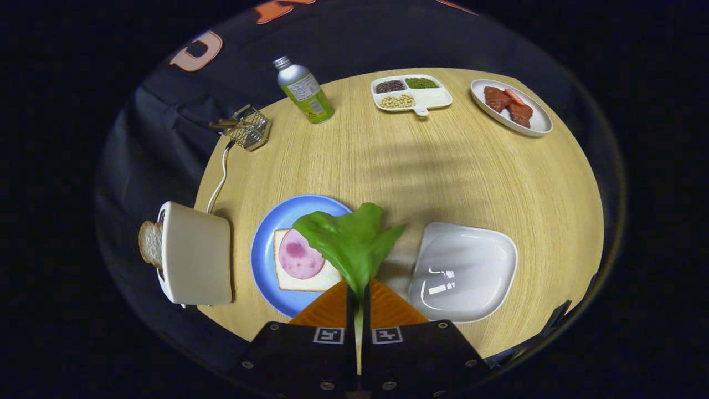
Distance, pixel 419,329 to pixel 397,185? Use cm. Number only.
21.8

Distance, pixel 230,316 to pixel 383,317? Use cm. Number only.
44.3

Distance, pixel 446,109 to pixel 472,215? Use cm. Number only.
23.9

